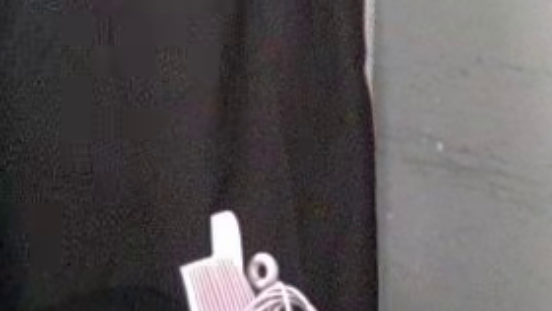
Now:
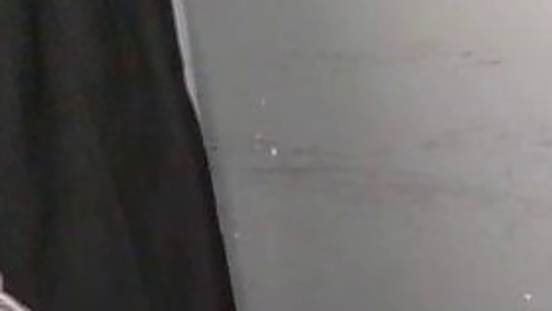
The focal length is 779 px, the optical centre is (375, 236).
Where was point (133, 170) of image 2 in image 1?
[307, 147]
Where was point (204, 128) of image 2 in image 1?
[374, 115]
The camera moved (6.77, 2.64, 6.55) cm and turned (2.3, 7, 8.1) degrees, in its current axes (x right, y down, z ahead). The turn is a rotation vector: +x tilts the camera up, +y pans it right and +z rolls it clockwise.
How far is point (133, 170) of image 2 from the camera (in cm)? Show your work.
In image 1: (307, 147)
Lens distortion: small
Corrected for the turn = (307, 147) rotated by (-2.3, -7, -8.1) degrees = (200, 194)
Shift in x = 200 - 133 = 67 px
Pixels from centre = 200 - 375 = -175 px
Depth = (focal length * move right - pixels from centre * move ahead) / shift = (779 * 6.77 - (-175) * 6.55) / 67 = (5273.83 - (-1146.25)) / 67 = 6420.08 / 67 = 95.8 cm
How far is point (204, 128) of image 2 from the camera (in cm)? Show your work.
In image 1: (374, 115)
Lens distortion: small
Corrected for the turn = (374, 115) rotated by (-2.3, -7, -8.1) degrees = (264, 154)
Shift in x = 264 - 204 = 60 px
Pixels from centre = 264 - 375 = -111 px
Depth = (focal length * move right - pixels from centre * move ahead) / shift = (779 * 6.77 - (-111) * 6.55) / 60 = (5273.83 - (-727.05)) / 60 = 6000.88 / 60 = 100.0 cm
